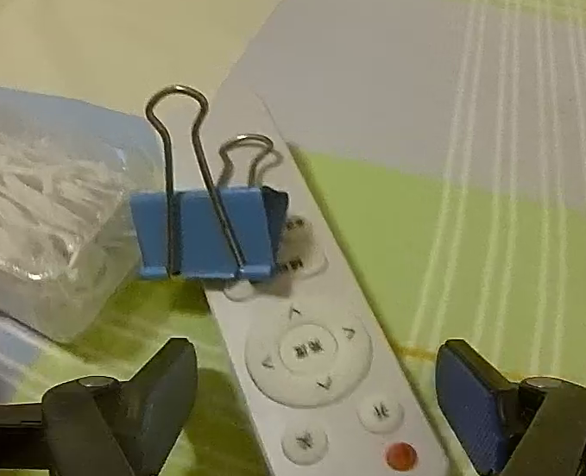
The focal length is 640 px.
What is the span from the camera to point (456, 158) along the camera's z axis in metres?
0.227

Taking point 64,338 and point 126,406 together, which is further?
point 64,338

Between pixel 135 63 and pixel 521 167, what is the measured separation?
173mm

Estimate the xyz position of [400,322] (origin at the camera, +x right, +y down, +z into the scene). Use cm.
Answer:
(3.0, 2.4, 17.9)

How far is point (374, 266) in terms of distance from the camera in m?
0.195

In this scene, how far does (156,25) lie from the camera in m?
0.303

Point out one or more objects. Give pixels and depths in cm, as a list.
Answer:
- blue binder clip [205,236]: 16.9 cm
- white remote [326,344]: 15.9 cm

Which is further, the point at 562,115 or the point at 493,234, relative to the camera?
the point at 562,115

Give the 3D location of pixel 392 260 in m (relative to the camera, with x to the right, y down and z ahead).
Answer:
(0.030, 0.007, 0.196)

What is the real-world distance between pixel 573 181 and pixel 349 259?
0.296 feet

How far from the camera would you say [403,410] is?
0.147m

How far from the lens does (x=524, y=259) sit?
193 mm

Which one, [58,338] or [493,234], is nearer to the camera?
[58,338]

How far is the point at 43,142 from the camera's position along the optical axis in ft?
0.677

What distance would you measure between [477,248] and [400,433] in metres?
0.076

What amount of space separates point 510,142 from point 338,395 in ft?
0.429

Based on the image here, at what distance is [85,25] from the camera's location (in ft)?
1.014

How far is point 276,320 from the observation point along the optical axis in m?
0.164
